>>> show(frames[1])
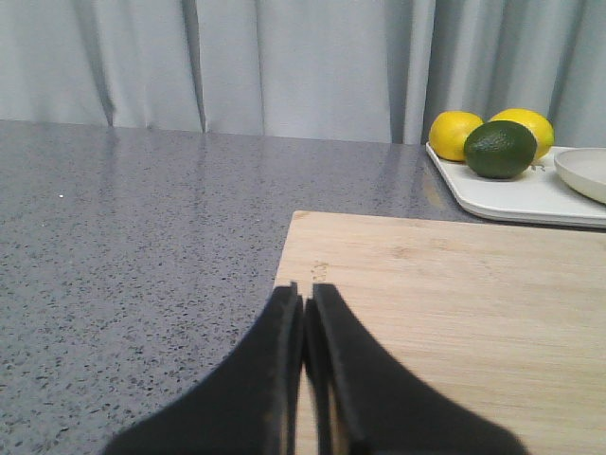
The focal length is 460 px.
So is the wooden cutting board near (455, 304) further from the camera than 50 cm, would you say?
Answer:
No
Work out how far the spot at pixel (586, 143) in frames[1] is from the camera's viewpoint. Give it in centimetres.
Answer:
69.7 cm
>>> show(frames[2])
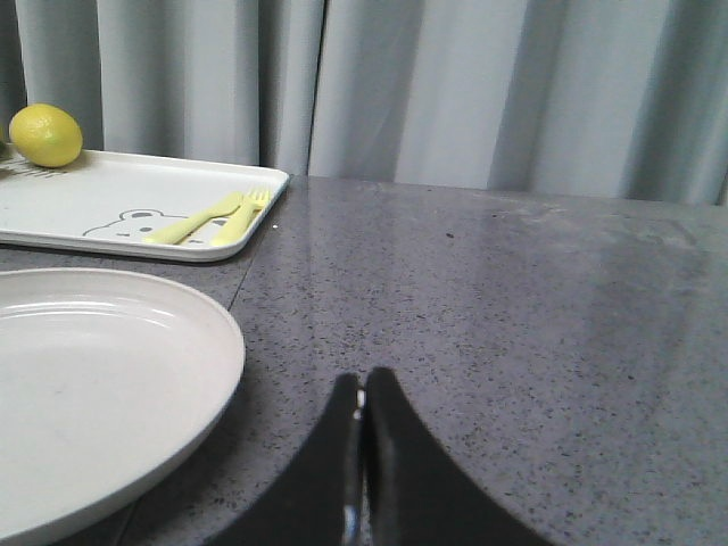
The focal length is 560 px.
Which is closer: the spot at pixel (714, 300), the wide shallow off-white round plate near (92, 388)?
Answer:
The wide shallow off-white round plate near (92, 388)
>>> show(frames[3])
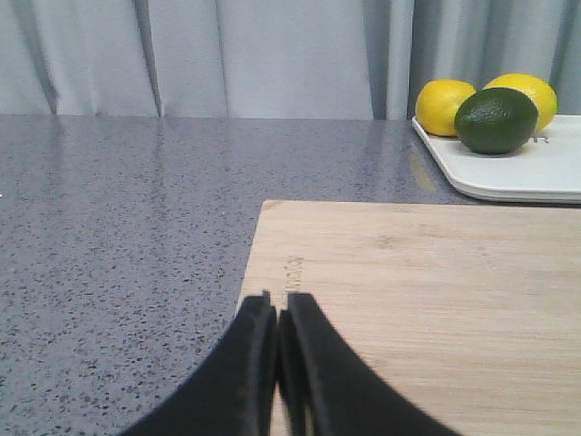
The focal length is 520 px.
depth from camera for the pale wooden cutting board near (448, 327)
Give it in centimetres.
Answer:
24.5 cm
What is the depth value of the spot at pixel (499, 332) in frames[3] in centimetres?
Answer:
24.2 cm
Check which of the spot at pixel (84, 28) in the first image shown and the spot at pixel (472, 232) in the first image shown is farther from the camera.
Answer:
The spot at pixel (84, 28) in the first image shown
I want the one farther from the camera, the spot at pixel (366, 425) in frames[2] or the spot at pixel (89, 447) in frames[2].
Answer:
The spot at pixel (89, 447) in frames[2]
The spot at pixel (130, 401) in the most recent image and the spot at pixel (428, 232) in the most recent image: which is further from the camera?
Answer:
The spot at pixel (428, 232) in the most recent image
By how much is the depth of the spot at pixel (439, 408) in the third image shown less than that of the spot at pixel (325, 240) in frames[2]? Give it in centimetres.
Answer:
28.7 cm
